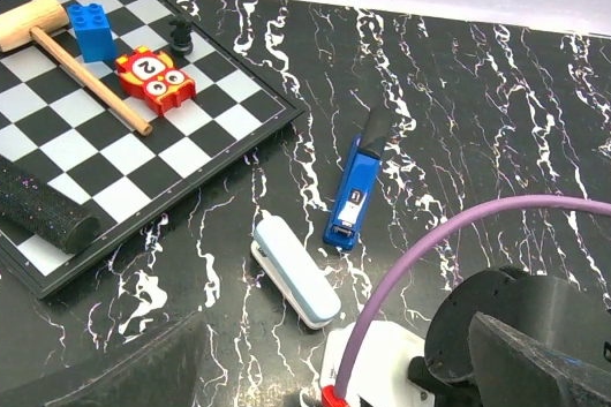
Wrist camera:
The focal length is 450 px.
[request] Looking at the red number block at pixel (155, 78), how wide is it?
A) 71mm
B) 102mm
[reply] A)
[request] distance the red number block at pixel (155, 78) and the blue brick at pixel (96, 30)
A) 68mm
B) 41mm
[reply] A)
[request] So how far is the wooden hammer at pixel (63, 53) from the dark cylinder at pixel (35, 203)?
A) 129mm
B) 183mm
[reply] B)
